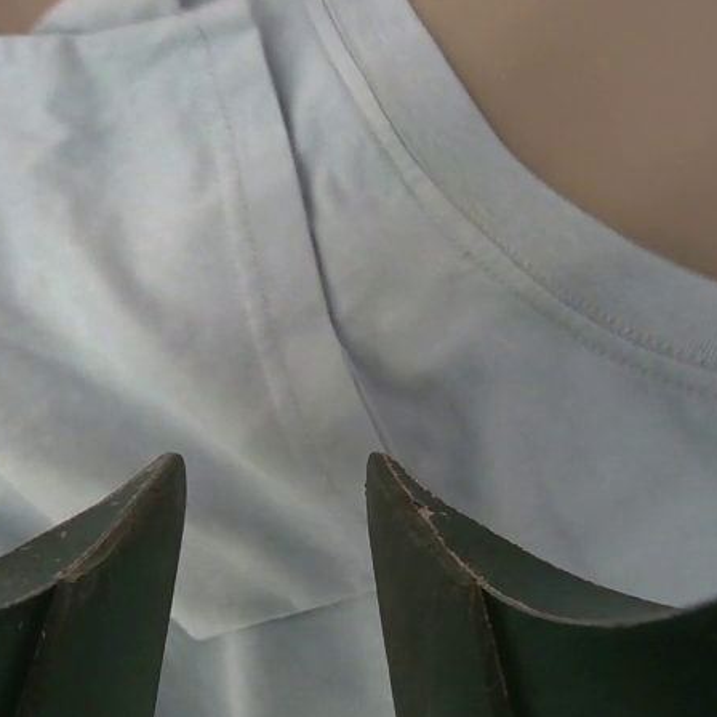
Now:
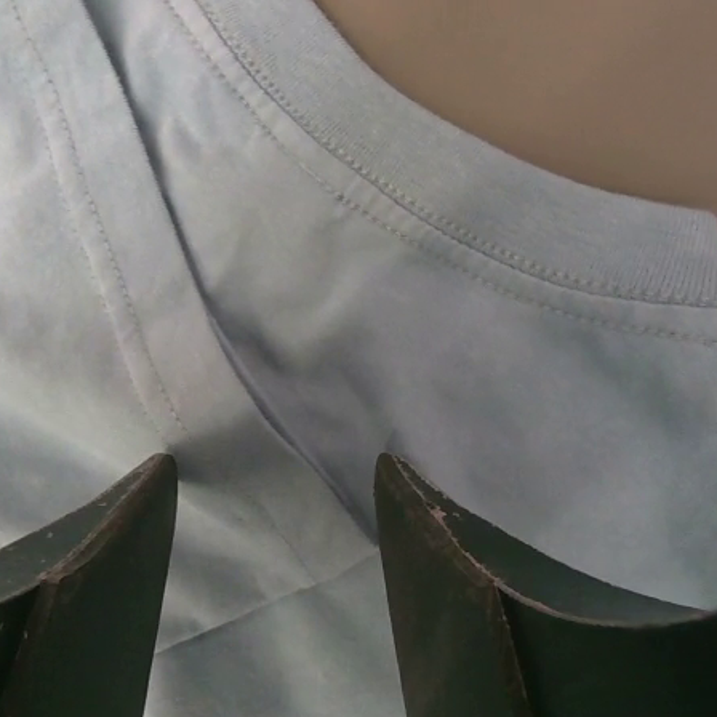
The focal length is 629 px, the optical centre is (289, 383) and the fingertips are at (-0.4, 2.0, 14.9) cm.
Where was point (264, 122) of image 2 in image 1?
[408, 183]
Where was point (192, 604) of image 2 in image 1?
[289, 586]
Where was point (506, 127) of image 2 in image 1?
[619, 212]
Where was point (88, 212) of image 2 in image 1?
[245, 239]
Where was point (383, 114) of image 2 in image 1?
[513, 189]
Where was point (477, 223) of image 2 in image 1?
[584, 290]
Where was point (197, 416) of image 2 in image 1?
[320, 426]
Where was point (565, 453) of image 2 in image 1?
[641, 498]
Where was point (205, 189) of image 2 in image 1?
[348, 232]
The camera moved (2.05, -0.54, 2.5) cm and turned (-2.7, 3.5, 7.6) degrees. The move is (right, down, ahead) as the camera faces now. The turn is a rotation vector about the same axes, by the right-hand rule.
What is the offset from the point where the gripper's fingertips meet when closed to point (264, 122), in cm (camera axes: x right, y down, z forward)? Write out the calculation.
Match in image 1: (408, 183)
Lens distortion: small
With the camera's turn undone = (408, 183) rotated by (2.7, -3.5, -7.6) degrees = (341, 140)
Parallax in x = 341 - 264 = 77 px
Pixels from centre = 341 - 289 = 52 px
Depth = (focal length * move right - pixels from centre * move ahead) / parallax = (629 * 2.05 - 52 * 2.5) / 77 = (1289.45 - 130) / 77 = 1159.45 / 77 = 15.1 cm
Right of the camera = (x - centre x) * depth / focal length = (264 - 289) * 15.1 / 629 = -0.6 cm
Down from the camera = (y - centre y) * depth / focal length = (122 - 383) * 15.1 / 629 = -6.3 cm
Offset = (right, down, depth) - fingertips = (-0.6, -6.3, 15.1) - (-0.4, 2.0, 14.9) = (-0.2, -8.3, 0.2) cm
Between the fingers? no
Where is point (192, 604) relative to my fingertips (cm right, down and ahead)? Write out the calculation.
Match in image 1: (289, 586)
Lens distortion: small
With the camera's turn undone = (289, 586) rotated by (2.7, -3.5, -7.6) degrees = (275, 555)
Parallax in x = 275 - 192 = 83 px
Pixels from centre = 275 - 289 = -14 px
Depth = (focal length * move right - pixels from centre * move ahead) / parallax = (629 * 2.05 - (-14) * 2.5) / 83 = (1289.45 - (-35)) / 83 = 1324.45 / 83 = 16.0 cm
Right of the camera = (x - centre x) * depth / focal length = (192 - 289) * 16.0 / 629 = -2.5 cm
Down from the camera = (y - centre y) * depth / focal length = (604 - 383) * 16.0 / 629 = 5.6 cm
Offset = (right, down, depth) - fingertips = (-2.5, 5.6, 16.0) - (-0.4, 2.0, 14.9) = (-2.1, 3.6, 1.1) cm
Between the fingers? no
